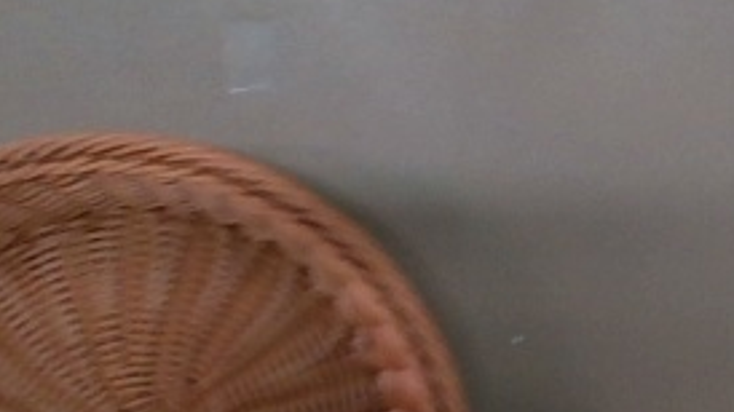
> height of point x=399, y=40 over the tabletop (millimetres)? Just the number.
0
